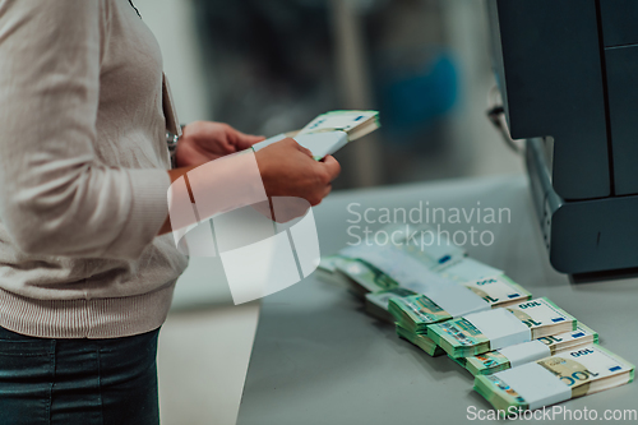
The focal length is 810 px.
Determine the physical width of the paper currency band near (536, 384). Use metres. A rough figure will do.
0.04m
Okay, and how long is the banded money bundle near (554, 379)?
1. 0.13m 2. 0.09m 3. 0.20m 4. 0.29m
1.
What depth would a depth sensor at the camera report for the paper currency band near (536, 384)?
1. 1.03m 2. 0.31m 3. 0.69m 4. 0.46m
3.
